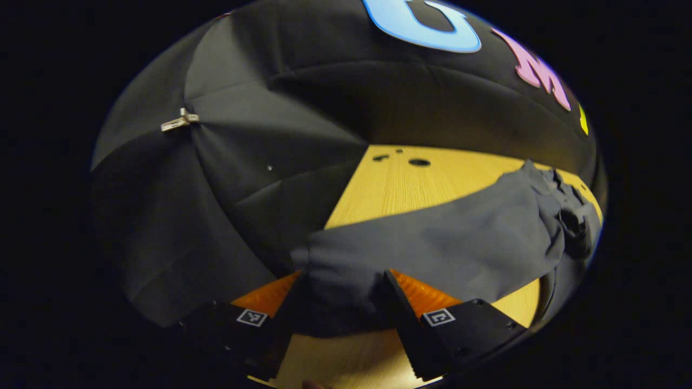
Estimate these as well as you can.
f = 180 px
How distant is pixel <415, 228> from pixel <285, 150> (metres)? Approx. 0.417 m.
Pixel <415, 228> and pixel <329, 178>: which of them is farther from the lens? Pixel <329, 178>.
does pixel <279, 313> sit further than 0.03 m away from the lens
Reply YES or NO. YES.
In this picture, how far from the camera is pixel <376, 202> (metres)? Approx. 0.268 m.
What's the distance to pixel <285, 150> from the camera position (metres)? Approx. 0.456 m.
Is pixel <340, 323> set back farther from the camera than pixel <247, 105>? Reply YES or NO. NO.
